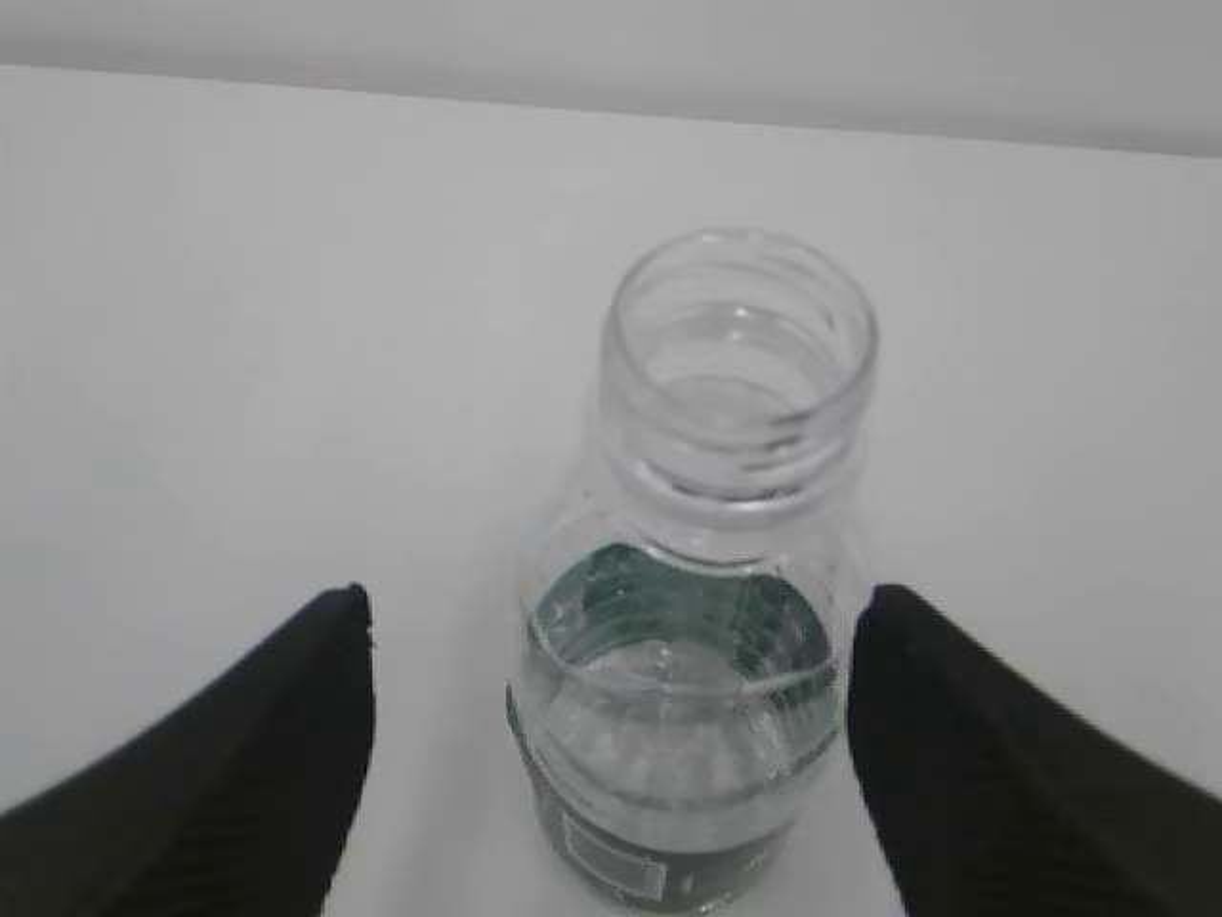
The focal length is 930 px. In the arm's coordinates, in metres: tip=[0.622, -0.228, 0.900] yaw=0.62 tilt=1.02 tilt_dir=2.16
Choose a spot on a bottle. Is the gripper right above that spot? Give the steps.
Bottle: pixel (646, 793)
Where the gripper would land: (591, 725)
Gap right in the picture: about 0.009 m
Gap up in the picture: about -0.010 m
Picture right, in the arm's axes = (cos(yaw), sin(yaw)) = (cos(0.62), sin(0.62)) = (0.814, 0.581)
Picture up, in the arm's axes = (-sin(yaw), cos(yaw)) = (-0.581, 0.814)
Move = gap right * picture right + gap up * picture up = 0.009 * (0.814, 0.581) + (-0.010) * (-0.581, 0.814) = (0.013, -0.003) m
Goal = tip + move = (0.622, -0.228) + (0.013, -0.003) = (0.635, -0.231) m
Distance to move = sqrt(0.013^2 + (-0.003)^2) = 0.013 m
Lined up (within 0.02 m)? 0.013 < 0.02, so yes
